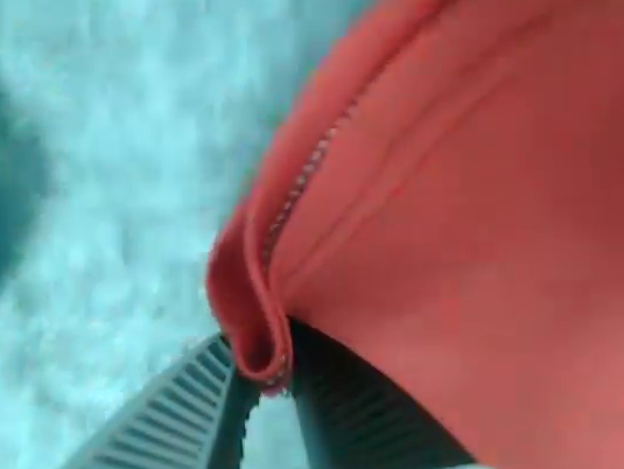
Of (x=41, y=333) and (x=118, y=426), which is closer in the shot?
(x=118, y=426)

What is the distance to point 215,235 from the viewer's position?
0.117 meters

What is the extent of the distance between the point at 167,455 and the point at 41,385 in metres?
0.068

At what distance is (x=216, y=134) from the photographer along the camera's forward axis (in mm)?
108

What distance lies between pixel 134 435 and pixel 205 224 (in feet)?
0.150

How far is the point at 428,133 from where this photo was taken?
0.348ft

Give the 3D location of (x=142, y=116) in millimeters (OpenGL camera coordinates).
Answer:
(-34, 24, -106)

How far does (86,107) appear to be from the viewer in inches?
4.11

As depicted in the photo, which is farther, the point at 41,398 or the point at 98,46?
the point at 41,398

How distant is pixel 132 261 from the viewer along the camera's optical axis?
121 millimetres

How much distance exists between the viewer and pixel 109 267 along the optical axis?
0.397 ft

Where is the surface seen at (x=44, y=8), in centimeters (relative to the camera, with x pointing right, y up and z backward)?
(-4.9, 4.1, -9.6)

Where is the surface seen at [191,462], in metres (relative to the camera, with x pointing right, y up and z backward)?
(-0.019, -0.036, -0.084)

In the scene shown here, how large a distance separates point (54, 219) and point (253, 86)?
53 millimetres

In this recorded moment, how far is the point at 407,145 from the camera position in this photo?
10.7 centimetres

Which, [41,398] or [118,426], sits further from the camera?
[41,398]

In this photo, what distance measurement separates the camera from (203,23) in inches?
3.87

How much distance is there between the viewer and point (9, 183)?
0.111m

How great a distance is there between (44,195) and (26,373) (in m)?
0.050

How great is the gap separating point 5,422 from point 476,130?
0.138 metres
